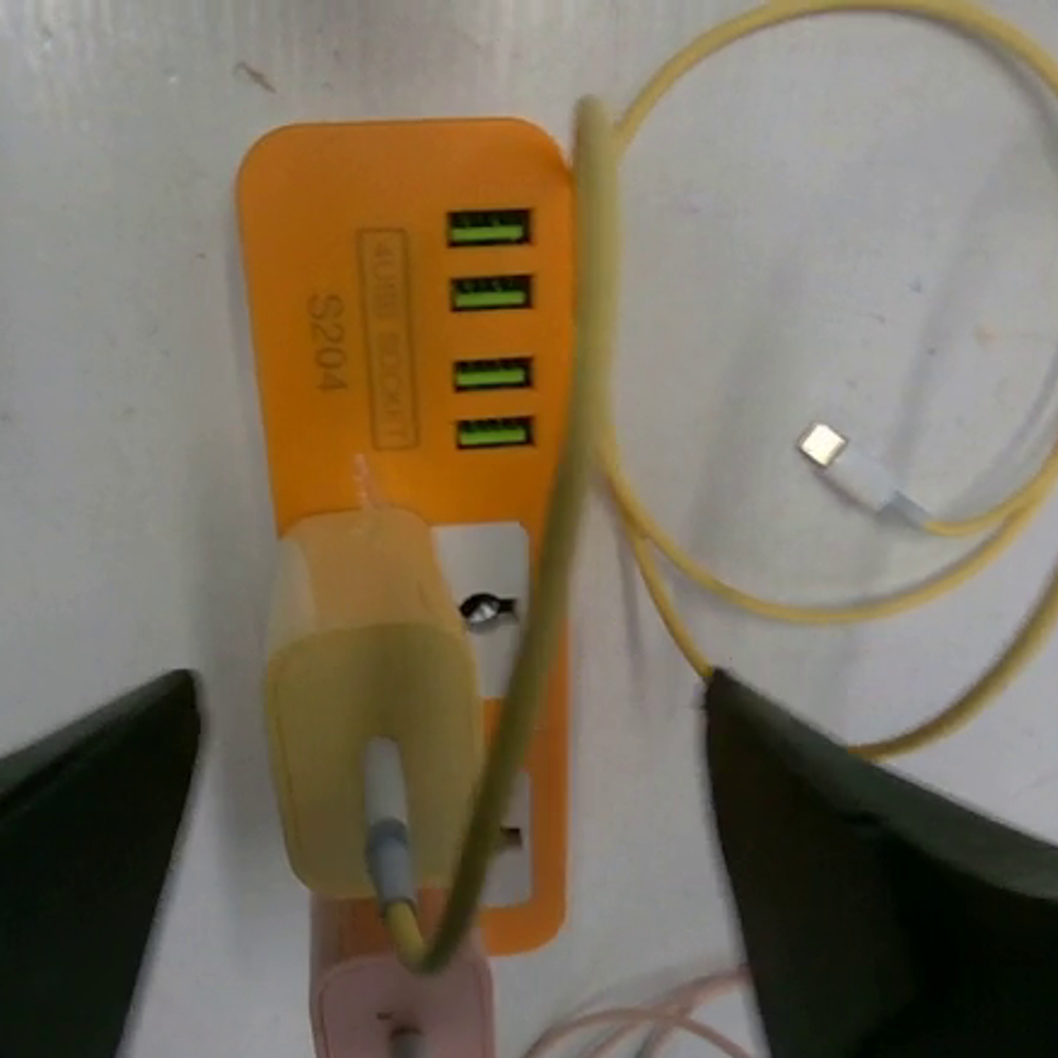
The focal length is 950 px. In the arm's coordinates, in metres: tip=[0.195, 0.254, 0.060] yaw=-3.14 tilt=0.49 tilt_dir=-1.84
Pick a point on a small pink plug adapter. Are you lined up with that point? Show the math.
Small pink plug adapter: pixel (404, 1039)
Going straight down, the gripper lands at: (446, 692)
Error right in the image ≈ -0.010 m
Error up in the image ≈ -0.047 m
Image right, in the arm's axes = (cos(yaw), sin(yaw)) = (cos(-3.14), sin(-3.14)) = (-1.000, -0.002)
Image up, in the arm's axes = (-sin(yaw), cos(yaw)) = (0.002, -1.000)
Move = error right × image right + error up × image up = -0.010 × (-1.000, -0.002) + (-0.047) × (0.002, -1.000) = (0.010, 0.047) m
New position = tip + move = (0.195, 0.254) + (0.010, 0.047) = (0.205, 0.301) m
Length of the move = √(0.010² + 0.047²) = 0.048 m
Lined up (within 0.02 m)? 0.048 ≥ 0.02, so no
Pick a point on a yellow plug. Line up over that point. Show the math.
Yellow plug: pixel (373, 663)
Going straight down, the gripper lands at: (446, 692)
Error right in the image ≈ -0.011 m
Error up in the image ≈ 0.018 m
Image right, in the arm's axes = (cos(yaw), sin(yaw)) = (cos(-3.14), sin(-3.14)) = (-1.000, -0.002)
Image up, in the arm's axes = (-sin(yaw), cos(yaw)) = (0.002, -1.000)
Move = error right × image right + error up × image up = -0.011 × (-1.000, -0.002) + 0.018 × (0.002, -1.000) = (0.011, -0.018) m
New position = tip + move = (0.195, 0.254) + (0.011, -0.018) = (0.206, 0.236) m
Length of the move = √(0.011² + (-0.018)²) = 0.021 m
Already lined up (within 0.02 m)? 0.021 ≥ 0.02, so no
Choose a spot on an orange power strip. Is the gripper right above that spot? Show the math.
Orange power strip: pixel (404, 242)
Going straight down, the gripper lands at: (446, 692)
Error right in the image ≈ -0.004 m
Error up in the image ≈ 0.066 m
Image right, in the arm's axes = (cos(yaw), sin(yaw)) = (cos(-3.14), sin(-3.14)) = (-1.000, -0.002)
Image up, in the arm's axes = (-sin(yaw), cos(yaw)) = (0.002, -1.000)
Move = error right × image right + error up × image up = -0.004 × (-1.000, -0.002) + 0.066 × (0.002, -1.000) = (0.004, -0.066) m
New position = tip + move = (0.195, 0.254) + (0.004, -0.066) = (0.199, 0.188) m
Length of the move = √(0.004² + (-0.066)²) = 0.066 m
Lined up (within 0.02 m)? 0.066 ≥ 0.02, so no
